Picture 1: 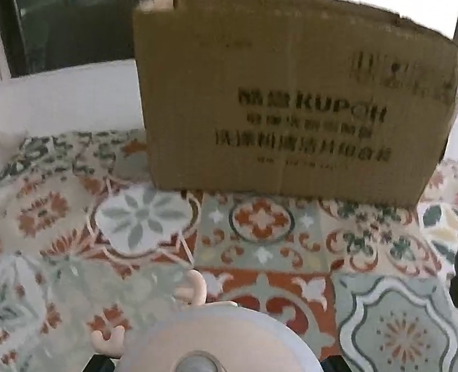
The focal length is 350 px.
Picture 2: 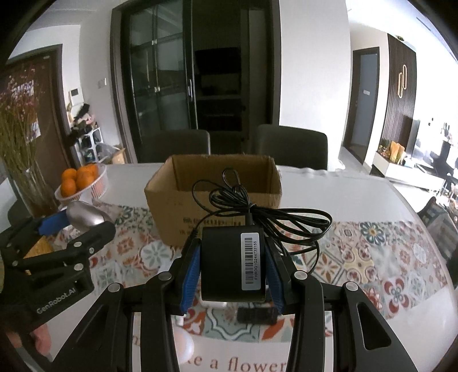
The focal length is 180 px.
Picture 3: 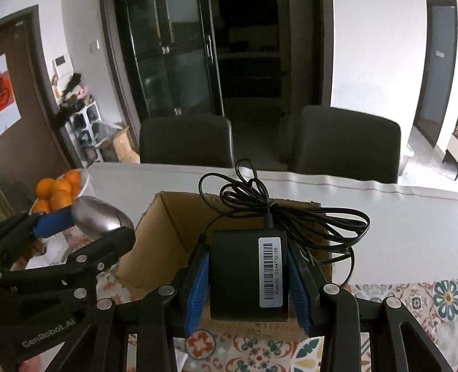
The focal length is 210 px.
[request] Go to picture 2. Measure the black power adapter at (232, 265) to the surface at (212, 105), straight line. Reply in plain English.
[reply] distance from the black power adapter at (232, 265) to the surface at (212, 105) is roughly 85.6 inches
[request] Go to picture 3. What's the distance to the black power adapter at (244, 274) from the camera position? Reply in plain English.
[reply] The black power adapter at (244, 274) sits 4.0 inches from the camera.
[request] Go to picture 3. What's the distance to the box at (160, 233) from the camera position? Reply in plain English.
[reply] The camera depth at the box at (160, 233) is 12.6 inches.
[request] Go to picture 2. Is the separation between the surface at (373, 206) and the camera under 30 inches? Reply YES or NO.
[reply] YES
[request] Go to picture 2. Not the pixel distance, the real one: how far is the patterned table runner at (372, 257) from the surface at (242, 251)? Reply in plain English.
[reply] The estimated distance from the surface at (242, 251) to the patterned table runner at (372, 257) is 15.8 inches.
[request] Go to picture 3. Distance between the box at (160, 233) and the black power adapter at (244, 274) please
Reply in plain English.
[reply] A straight line from the box at (160, 233) to the black power adapter at (244, 274) would be 9.8 inches long.
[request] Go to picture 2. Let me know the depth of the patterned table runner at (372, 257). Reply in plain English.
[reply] The z-distance from the camera to the patterned table runner at (372, 257) is 12.0 inches.
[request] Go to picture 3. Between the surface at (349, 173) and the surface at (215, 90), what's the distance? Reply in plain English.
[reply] The surface at (349, 173) and the surface at (215, 90) sit about 43.2 inches from each other.
